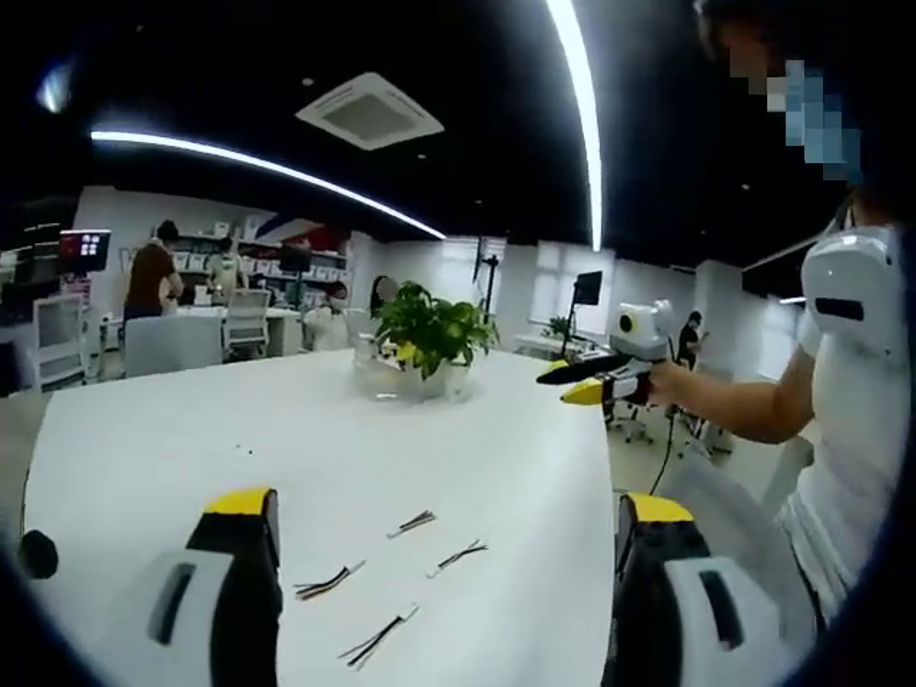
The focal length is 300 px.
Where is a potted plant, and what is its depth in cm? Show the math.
Position in the image: (437, 335)
Endpoints: (397, 295), (466, 367)
Size in pixels = sqrt((466 - 397)^2 + (367 - 295)^2) = 100 px
Physical size: about 29.9 cm
Distance from the camera = focal length * physical size / size in pixels = 300 * 29.9 / 100 = 89.7 cm
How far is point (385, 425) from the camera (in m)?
0.666
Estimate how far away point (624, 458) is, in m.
2.448
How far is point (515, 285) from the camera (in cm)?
597.2
